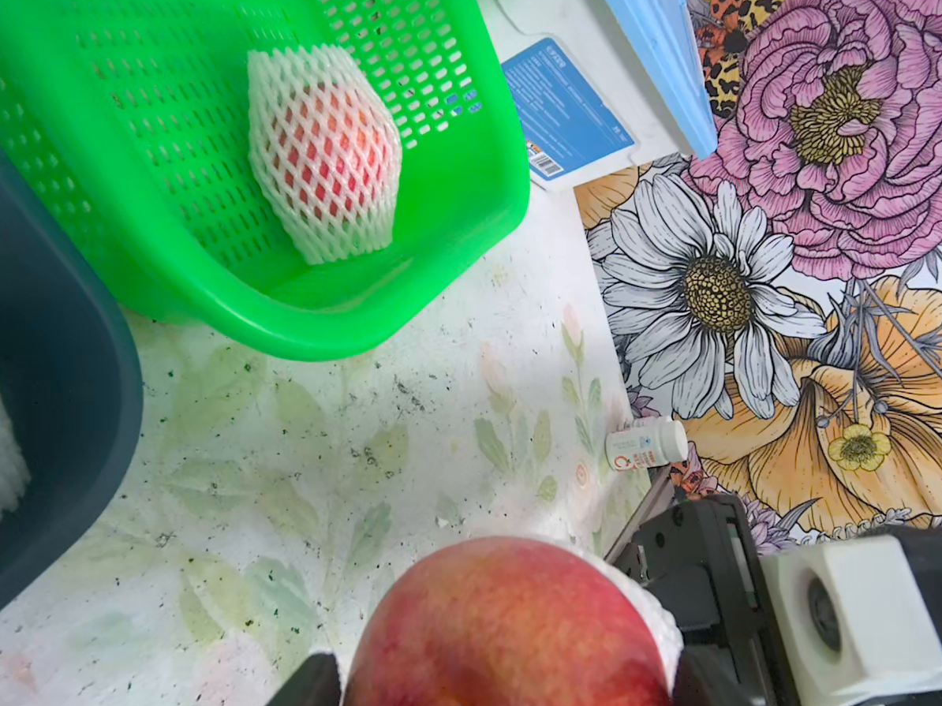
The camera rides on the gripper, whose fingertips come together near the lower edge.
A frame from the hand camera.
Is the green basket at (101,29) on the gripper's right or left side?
I'm going with left.
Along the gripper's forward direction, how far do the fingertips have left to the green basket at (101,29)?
About 20.6 centimeters.
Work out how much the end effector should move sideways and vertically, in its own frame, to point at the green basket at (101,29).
You'd move 17.8 centimeters left and 11.3 centimeters up.
